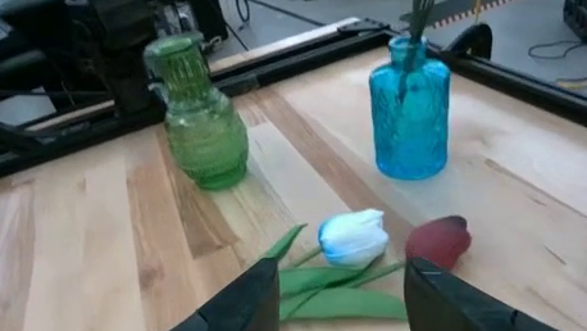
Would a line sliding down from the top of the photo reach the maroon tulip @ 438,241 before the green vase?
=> No
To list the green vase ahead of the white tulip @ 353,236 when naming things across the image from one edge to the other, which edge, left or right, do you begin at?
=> Left
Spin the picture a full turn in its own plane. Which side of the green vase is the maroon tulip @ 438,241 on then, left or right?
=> Right
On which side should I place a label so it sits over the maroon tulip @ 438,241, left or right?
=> Right
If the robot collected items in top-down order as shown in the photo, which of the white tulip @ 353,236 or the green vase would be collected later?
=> The white tulip
